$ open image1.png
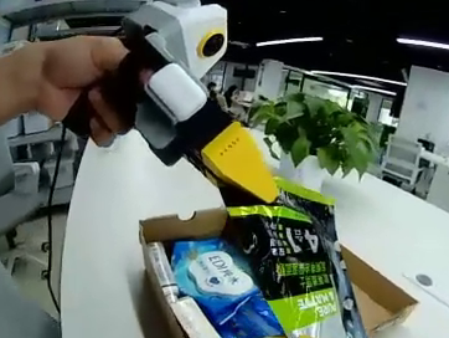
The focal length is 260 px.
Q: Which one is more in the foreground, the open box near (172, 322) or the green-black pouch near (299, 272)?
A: green-black pouch
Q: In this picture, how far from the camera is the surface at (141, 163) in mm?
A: 937
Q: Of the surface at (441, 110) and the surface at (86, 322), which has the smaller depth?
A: surface at (86, 322)
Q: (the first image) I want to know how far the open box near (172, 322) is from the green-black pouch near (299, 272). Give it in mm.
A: 192
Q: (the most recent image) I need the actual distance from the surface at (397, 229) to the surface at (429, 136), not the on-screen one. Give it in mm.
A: 5014
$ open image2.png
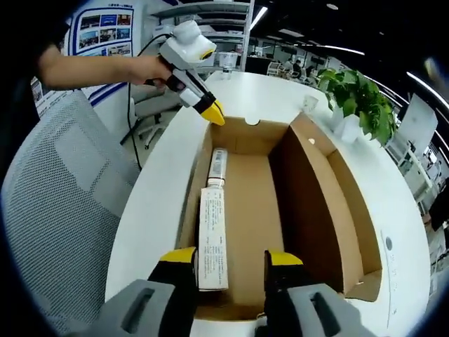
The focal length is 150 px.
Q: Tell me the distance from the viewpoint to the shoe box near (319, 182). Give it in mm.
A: 167
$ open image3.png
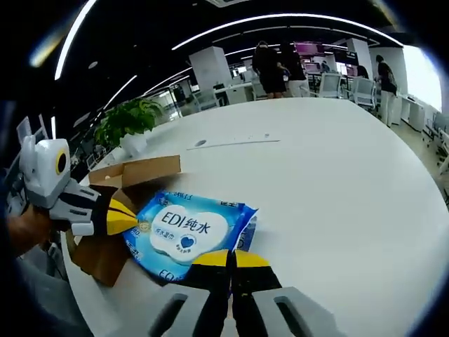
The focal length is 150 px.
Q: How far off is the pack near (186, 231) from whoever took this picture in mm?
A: 162
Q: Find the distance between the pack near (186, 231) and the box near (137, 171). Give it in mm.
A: 143
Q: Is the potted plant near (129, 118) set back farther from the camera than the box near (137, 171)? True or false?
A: true
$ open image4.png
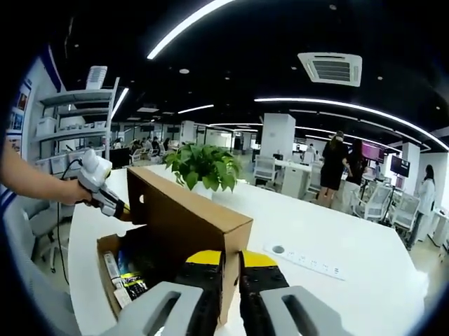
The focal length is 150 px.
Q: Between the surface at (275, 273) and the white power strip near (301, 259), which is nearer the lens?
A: surface at (275, 273)
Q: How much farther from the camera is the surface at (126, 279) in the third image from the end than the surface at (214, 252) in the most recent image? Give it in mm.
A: 44
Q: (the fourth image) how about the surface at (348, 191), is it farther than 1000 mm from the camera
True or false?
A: true
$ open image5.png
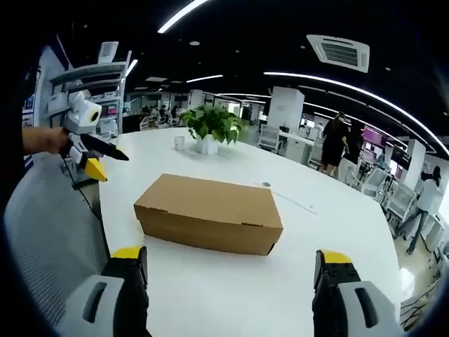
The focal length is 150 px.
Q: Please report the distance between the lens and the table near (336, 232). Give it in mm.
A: 379
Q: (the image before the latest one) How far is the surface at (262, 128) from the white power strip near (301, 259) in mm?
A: 5602
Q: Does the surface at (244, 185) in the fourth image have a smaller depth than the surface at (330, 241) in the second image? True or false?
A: false
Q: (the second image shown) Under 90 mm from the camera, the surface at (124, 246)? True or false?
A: false
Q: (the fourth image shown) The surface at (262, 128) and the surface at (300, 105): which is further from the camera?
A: surface at (262, 128)
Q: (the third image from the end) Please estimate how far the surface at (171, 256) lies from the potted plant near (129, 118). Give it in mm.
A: 680
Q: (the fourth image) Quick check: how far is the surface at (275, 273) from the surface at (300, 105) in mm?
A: 5273
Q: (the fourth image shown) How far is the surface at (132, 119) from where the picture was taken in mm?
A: 4958
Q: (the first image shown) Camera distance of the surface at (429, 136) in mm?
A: 4029
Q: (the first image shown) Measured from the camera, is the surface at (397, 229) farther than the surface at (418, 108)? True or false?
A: false
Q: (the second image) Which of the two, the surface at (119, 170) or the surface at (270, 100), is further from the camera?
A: surface at (270, 100)
